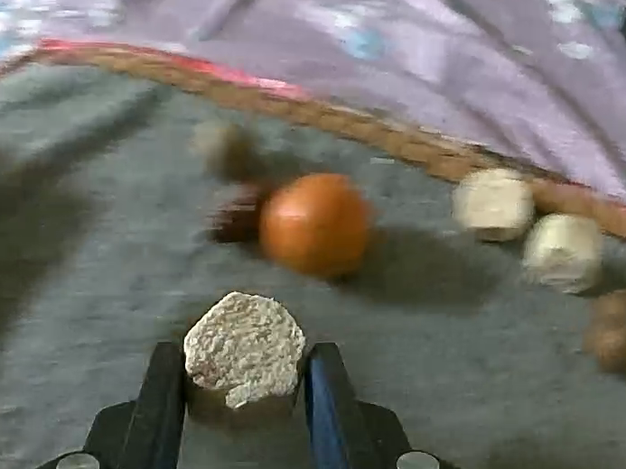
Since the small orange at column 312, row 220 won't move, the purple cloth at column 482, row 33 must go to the left in the image to meet it.
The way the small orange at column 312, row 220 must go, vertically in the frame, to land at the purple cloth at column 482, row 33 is up.
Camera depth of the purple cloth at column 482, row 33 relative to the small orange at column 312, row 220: farther.
